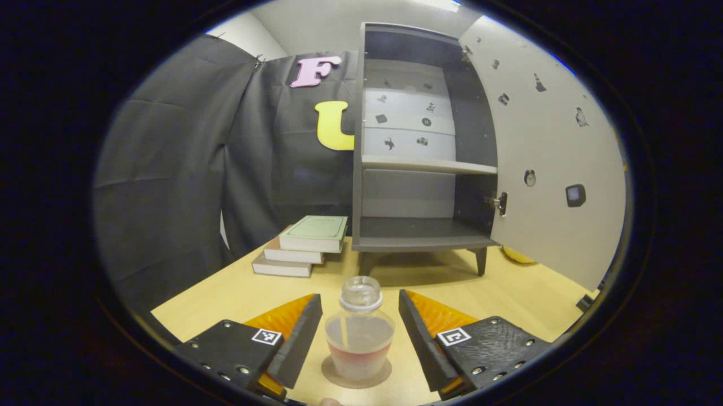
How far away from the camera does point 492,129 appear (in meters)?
0.38

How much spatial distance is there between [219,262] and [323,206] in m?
0.73

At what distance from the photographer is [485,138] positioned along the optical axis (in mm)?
436

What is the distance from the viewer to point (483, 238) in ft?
1.39

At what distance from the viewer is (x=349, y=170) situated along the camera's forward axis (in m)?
0.90

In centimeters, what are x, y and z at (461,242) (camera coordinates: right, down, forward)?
(26.7, 10.7, 41.3)

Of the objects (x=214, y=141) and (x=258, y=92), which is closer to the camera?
(x=214, y=141)

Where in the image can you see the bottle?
[360,338]

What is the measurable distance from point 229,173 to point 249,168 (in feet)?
0.45

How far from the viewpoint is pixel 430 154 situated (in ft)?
2.25

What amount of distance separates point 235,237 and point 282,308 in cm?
106.3

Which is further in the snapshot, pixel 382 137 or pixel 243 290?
pixel 382 137

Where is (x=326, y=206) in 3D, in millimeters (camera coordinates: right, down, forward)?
(-175, 2, 928)

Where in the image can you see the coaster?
[359, 383]

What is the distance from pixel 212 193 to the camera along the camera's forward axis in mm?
744

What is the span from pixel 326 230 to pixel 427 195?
0.42m

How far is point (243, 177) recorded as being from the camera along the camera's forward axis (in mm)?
888

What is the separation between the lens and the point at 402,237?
1.519 ft

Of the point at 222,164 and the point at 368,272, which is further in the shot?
the point at 222,164

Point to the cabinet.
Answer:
(417, 158)
